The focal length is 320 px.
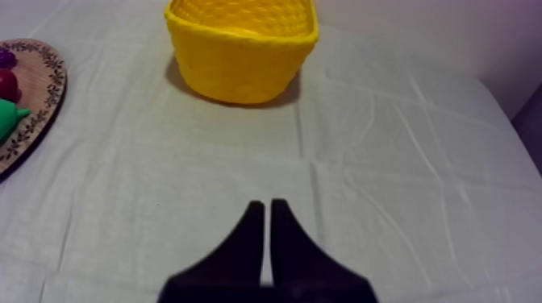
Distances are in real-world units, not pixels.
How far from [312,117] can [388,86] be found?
19.6 centimetres

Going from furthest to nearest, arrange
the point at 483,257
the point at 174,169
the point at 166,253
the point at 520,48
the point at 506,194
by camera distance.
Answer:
the point at 520,48
the point at 506,194
the point at 483,257
the point at 174,169
the point at 166,253

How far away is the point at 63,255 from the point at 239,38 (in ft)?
0.856

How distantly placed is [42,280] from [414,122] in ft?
1.719

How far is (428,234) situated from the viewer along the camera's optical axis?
330 millimetres

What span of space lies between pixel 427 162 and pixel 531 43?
0.594 m

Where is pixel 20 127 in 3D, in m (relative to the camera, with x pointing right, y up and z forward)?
(-0.293, 0.028, 0.264)

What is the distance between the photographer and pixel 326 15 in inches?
23.65

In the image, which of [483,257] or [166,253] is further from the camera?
[483,257]

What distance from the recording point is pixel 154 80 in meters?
0.376

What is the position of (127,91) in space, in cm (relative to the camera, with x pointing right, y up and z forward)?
(-18.9, 7.6, 35.1)

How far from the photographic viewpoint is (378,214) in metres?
0.331

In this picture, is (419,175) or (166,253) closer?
(166,253)

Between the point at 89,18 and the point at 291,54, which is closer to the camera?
the point at 291,54

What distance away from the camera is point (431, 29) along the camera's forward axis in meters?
0.617

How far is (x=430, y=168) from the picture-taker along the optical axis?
406 millimetres

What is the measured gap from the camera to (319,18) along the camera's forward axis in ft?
1.986

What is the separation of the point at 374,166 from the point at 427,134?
0.149m

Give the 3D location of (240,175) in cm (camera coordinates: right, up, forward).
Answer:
(-4.0, -2.3, 31.9)

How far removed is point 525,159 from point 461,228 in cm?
34.8

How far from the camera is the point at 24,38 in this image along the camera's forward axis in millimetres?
351

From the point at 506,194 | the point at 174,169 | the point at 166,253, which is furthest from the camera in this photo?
the point at 506,194

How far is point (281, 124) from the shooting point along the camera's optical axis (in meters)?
0.383
